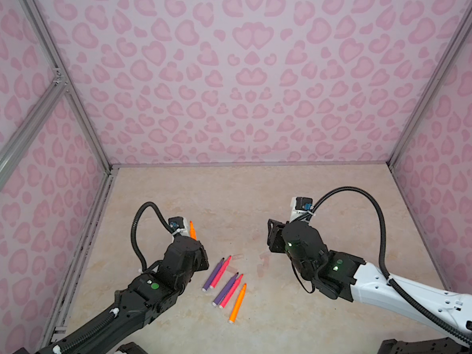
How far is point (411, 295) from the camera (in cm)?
48.4
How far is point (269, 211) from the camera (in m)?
1.090
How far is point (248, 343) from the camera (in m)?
0.810
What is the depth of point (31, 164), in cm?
84.3
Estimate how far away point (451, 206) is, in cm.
95.8
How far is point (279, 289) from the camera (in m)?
0.898
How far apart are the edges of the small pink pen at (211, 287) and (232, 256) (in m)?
0.116
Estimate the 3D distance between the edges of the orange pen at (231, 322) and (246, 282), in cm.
11.8
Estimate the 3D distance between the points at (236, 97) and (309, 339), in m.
0.785
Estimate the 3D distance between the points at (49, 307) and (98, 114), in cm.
65.7
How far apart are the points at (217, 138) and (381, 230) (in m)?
0.730
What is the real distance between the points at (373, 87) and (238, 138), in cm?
50.1
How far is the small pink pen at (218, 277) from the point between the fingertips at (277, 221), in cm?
27.2
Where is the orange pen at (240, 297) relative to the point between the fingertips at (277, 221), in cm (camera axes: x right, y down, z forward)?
-9.8, 23.0, 7.7
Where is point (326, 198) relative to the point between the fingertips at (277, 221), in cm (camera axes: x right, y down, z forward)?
8.9, -6.6, -13.8
